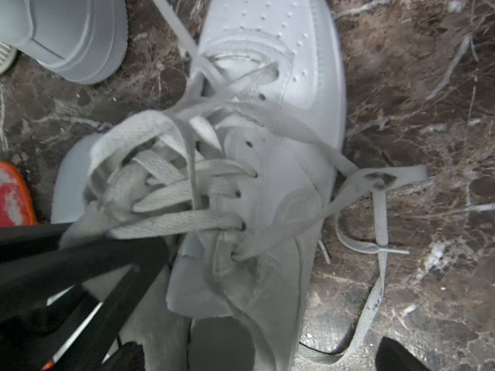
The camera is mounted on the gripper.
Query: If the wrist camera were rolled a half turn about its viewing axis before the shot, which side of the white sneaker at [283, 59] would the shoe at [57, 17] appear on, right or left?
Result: Right.
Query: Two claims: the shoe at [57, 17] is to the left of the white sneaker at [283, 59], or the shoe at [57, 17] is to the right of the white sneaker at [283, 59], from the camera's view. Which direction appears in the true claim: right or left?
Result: Left.
